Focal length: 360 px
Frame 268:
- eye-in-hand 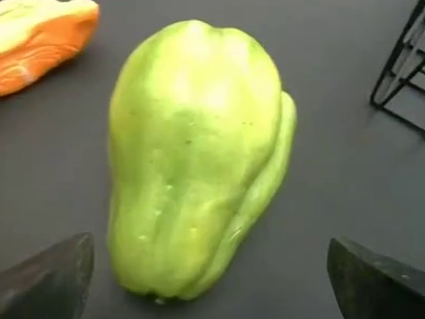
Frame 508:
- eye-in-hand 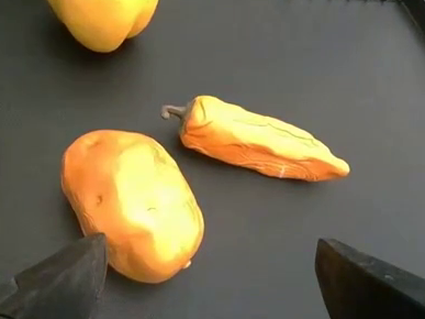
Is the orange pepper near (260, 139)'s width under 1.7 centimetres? No.
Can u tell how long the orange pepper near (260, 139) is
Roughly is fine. 14 centimetres.
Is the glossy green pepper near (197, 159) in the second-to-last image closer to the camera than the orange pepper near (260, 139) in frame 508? Yes.
